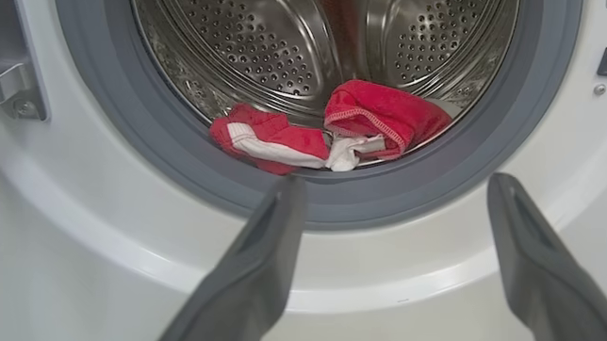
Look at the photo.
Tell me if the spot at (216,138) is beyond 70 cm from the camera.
no
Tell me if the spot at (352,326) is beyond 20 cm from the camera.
yes
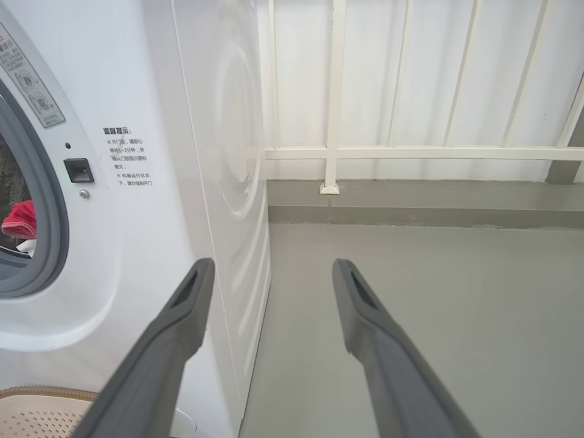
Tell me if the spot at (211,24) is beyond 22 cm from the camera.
yes
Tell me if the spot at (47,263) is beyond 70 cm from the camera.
no
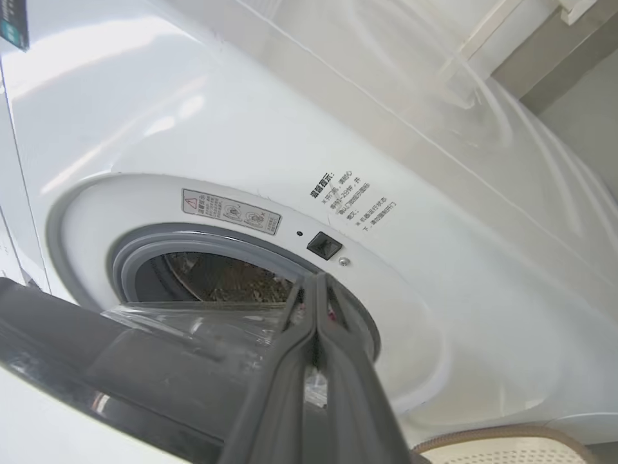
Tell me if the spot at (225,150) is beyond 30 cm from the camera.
no
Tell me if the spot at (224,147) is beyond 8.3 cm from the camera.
yes
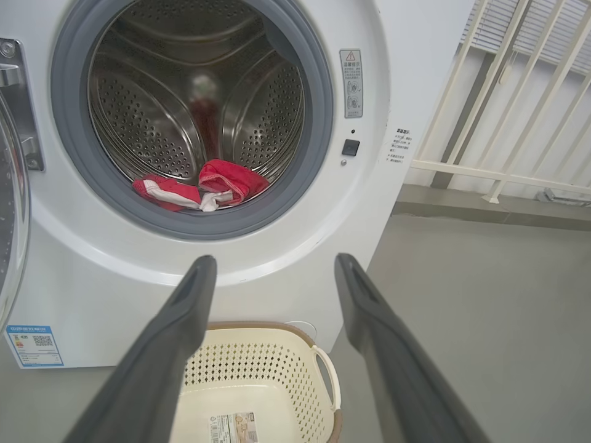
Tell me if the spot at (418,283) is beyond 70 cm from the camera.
yes
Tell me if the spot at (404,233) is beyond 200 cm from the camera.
no
